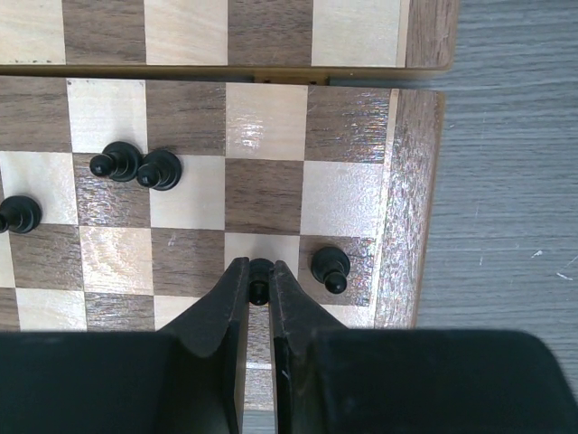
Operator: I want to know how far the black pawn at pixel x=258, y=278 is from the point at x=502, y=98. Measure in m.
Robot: About 0.131 meters.
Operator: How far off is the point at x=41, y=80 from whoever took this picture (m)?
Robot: About 0.143 meters.
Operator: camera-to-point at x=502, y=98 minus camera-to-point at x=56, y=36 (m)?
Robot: About 0.035 meters.
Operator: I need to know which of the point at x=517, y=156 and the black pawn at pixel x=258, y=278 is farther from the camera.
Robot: The point at x=517, y=156.
